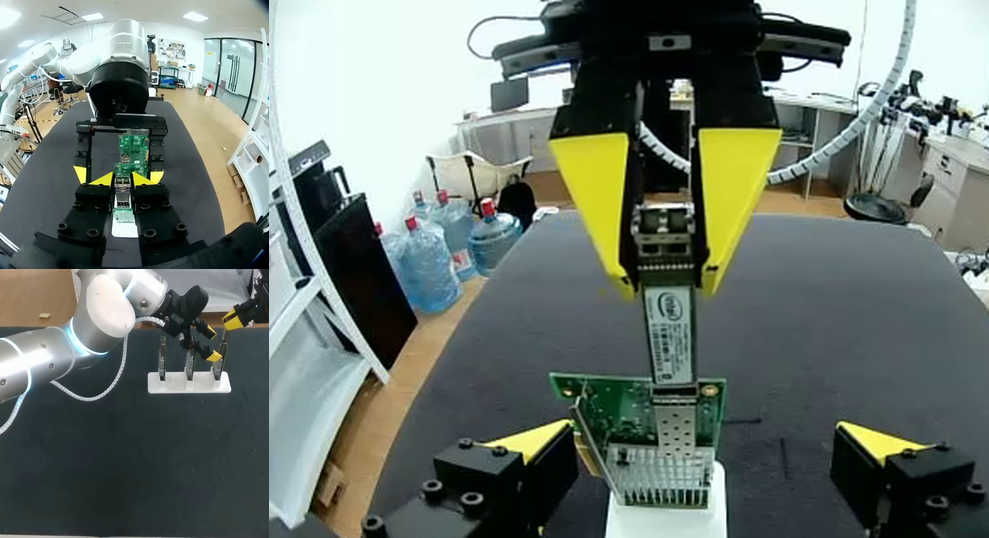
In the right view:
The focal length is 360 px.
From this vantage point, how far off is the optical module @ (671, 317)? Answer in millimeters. Close to 111 millimeters.
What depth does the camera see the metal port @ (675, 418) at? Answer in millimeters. About 133 millimeters from the camera.
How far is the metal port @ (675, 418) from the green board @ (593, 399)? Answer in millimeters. Close to 33 millimeters.
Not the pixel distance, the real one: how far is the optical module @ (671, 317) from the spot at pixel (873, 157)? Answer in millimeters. approx 2516 millimeters
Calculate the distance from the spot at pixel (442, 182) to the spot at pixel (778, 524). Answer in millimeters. It's about 2248 millimeters.
